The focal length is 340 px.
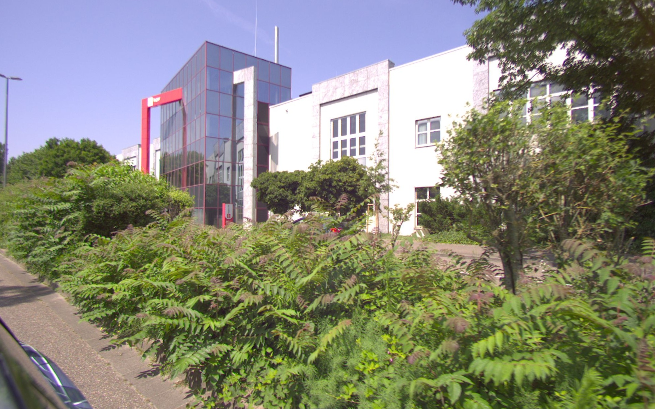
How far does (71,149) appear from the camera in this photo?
49961mm

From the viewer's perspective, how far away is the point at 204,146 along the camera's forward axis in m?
33.0

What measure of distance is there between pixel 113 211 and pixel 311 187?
49.6 feet

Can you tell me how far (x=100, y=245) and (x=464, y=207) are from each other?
18885mm

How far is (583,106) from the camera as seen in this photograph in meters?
2.36

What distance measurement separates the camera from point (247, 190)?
33.6 m

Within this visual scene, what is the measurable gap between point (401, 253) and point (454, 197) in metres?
9.00

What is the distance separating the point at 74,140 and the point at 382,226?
207 ft

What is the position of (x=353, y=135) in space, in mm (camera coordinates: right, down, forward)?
(2749, -5781, 29813)

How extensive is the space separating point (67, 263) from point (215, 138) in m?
28.9

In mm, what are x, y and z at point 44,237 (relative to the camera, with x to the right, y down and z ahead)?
(-6126, 730, 7507)

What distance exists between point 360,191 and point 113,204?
16628 mm

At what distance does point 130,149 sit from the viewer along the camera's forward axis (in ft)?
213

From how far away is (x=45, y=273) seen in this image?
22.5 ft

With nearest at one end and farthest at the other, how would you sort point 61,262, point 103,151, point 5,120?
point 61,262
point 5,120
point 103,151

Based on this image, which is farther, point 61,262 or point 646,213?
point 646,213

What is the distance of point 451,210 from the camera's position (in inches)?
699

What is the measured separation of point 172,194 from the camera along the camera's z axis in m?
9.29

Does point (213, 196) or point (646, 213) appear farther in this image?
point (213, 196)

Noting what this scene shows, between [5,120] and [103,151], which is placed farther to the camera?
[103,151]

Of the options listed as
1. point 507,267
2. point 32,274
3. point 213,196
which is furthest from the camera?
point 213,196

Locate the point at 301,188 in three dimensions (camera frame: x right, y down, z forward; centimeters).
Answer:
(-163, -112, 2621)

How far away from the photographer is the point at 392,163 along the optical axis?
27.0m
